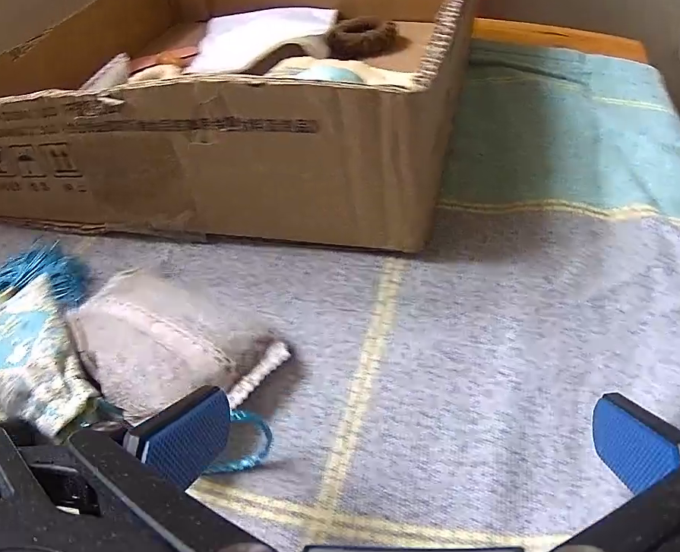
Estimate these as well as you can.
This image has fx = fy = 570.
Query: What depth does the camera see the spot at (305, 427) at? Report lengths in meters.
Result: 0.184 meters.
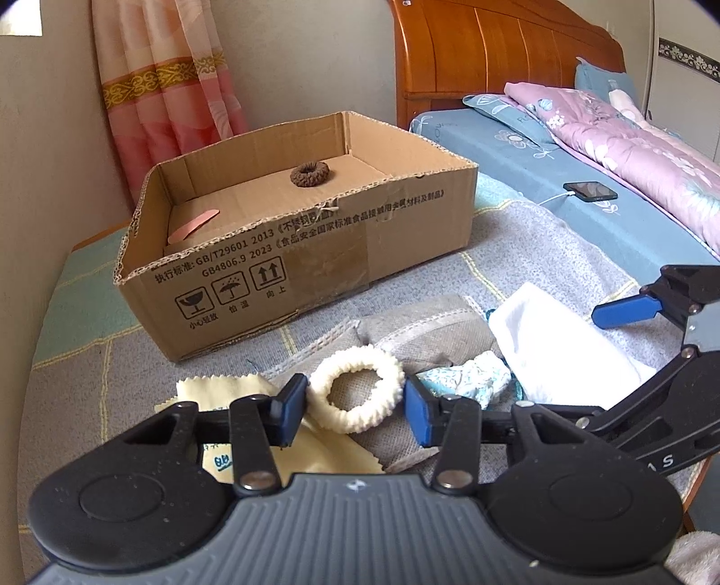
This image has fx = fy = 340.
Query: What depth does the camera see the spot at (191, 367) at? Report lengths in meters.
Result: 0.201 meters.
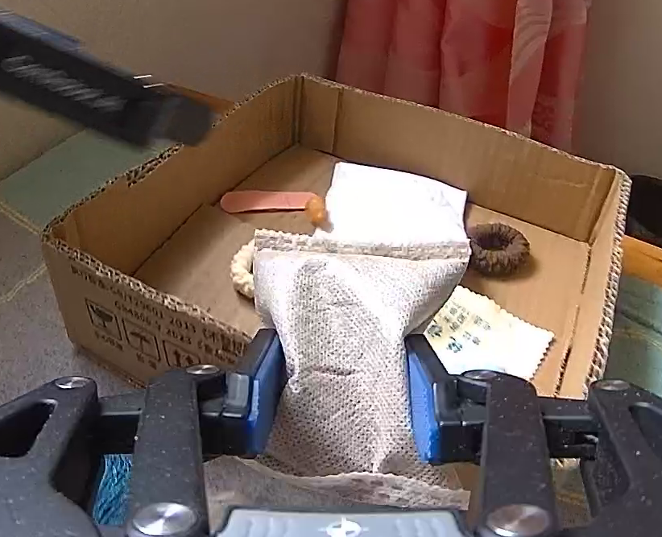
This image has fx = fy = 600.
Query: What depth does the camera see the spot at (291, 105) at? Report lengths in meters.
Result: 0.437 meters.
